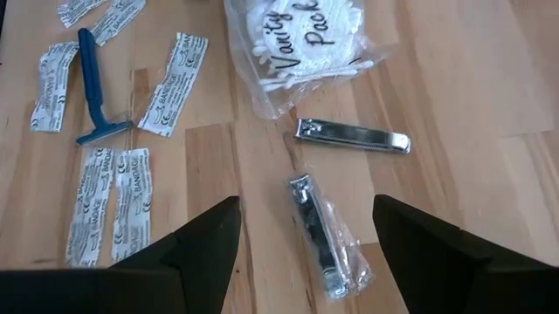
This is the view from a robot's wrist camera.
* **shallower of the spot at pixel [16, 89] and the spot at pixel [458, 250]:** The spot at pixel [458, 250].
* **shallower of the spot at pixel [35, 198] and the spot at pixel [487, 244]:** The spot at pixel [487, 244].
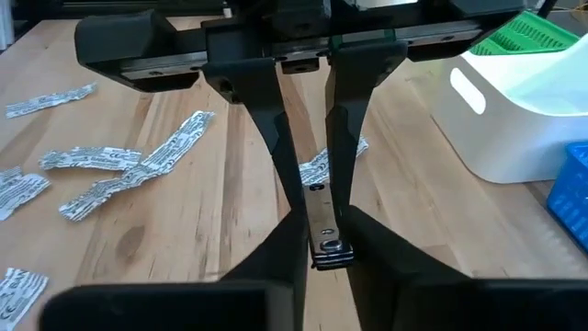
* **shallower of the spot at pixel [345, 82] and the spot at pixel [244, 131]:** The spot at pixel [345, 82].
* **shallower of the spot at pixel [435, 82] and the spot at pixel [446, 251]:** The spot at pixel [446, 251].
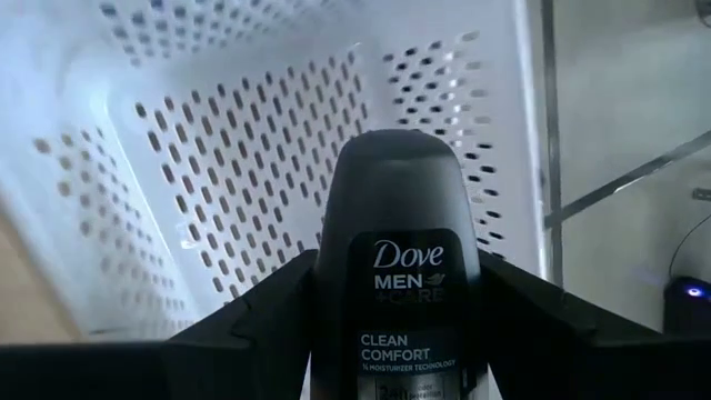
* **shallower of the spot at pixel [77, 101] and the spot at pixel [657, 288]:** The spot at pixel [77, 101].
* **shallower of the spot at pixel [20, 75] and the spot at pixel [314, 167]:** The spot at pixel [20, 75].
